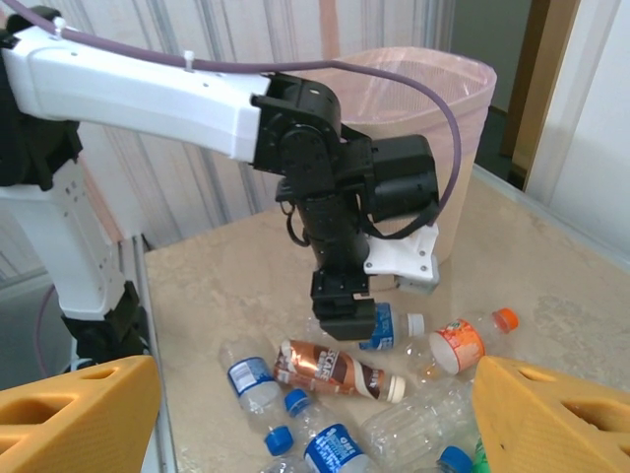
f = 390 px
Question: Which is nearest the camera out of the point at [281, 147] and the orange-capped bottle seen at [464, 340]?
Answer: the point at [281, 147]

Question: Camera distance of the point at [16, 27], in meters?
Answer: roughly 0.289 meters

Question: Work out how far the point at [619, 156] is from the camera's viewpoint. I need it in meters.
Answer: roughly 0.656 meters

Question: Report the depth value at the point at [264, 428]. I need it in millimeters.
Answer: roughly 448 millimeters

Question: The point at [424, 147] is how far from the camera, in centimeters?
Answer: roughly 32.1 centimeters

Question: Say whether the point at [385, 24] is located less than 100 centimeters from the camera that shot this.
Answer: yes

